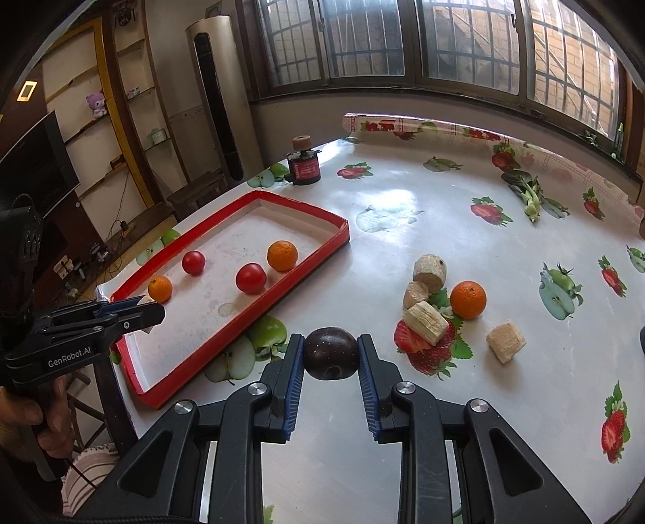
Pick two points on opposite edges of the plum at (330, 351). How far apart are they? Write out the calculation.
Actual size ≈ 2.5 cm
Opposite edges: (329, 327), (332, 379)
Apparent size = √((332 − 329)² + (379 − 327)²) = 52 px
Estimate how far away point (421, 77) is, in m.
0.99
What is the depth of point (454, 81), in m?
0.89
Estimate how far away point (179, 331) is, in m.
0.24
